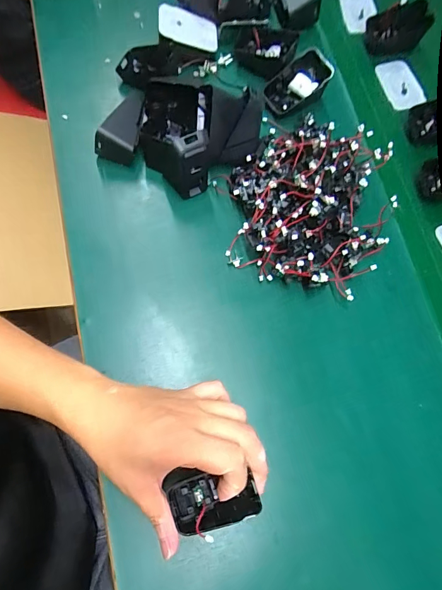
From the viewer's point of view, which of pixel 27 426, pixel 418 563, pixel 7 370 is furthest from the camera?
pixel 27 426

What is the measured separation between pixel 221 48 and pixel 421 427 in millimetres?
470

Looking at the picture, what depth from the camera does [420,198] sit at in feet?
1.485

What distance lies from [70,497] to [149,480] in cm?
17.9

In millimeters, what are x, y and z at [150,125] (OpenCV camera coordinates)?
(-86, -199, 474)

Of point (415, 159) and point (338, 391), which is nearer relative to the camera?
point (338, 391)

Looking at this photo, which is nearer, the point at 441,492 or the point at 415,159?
the point at 441,492

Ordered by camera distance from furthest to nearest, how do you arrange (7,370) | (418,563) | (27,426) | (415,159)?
1. (415,159)
2. (27,426)
3. (418,563)
4. (7,370)

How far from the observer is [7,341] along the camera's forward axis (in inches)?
12.19

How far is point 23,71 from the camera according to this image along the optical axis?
65.1cm

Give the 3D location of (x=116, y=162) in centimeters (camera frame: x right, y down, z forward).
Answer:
(-11.7, -14.4, 43.3)

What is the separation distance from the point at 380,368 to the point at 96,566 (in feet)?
1.290

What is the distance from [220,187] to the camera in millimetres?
427

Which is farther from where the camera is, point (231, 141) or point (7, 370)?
point (231, 141)

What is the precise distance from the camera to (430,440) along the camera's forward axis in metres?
0.367

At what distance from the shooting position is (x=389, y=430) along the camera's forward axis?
371 mm

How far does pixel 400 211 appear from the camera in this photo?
0.443m

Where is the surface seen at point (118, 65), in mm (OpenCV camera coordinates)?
(-121, -264, 468)

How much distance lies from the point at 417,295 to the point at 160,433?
0.301 m

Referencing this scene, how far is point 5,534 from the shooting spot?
278 mm

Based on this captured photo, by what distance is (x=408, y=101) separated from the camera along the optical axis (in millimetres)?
505

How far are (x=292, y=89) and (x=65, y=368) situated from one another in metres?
0.394

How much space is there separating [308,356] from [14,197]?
0.580 m
